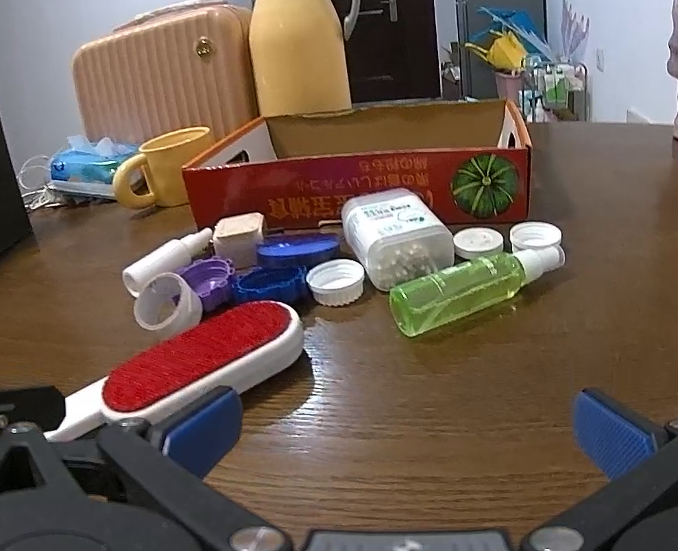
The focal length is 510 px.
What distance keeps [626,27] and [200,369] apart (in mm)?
1758

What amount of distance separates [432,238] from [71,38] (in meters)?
3.494

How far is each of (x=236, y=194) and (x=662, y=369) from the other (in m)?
0.391

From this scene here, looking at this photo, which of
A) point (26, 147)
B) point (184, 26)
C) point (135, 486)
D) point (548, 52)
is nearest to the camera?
point (135, 486)

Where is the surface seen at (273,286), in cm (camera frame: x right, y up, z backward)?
(-4.5, -0.8, -35.1)

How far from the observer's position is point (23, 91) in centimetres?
308.3

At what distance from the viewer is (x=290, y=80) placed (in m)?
0.688

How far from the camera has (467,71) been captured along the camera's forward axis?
3035mm

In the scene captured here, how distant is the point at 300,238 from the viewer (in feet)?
1.356

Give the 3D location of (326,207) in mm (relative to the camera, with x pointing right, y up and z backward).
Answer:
(-12, 62, -469)

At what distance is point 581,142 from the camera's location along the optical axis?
63.7cm

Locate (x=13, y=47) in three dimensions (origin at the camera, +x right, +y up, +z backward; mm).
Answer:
(-2469, 1630, -2923)

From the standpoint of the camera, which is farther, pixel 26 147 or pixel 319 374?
pixel 26 147

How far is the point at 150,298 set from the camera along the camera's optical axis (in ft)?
1.156

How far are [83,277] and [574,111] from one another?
6.988 feet

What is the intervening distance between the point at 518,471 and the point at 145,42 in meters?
0.750

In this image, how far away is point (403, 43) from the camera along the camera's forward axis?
14.715 ft

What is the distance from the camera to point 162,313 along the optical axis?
0.363 m

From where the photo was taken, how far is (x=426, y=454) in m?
0.233

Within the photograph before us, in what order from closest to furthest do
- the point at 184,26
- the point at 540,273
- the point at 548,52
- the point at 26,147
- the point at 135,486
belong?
the point at 135,486, the point at 540,273, the point at 184,26, the point at 548,52, the point at 26,147

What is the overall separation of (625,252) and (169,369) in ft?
1.136

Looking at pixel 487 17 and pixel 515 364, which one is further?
pixel 487 17

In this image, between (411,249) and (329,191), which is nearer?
(411,249)
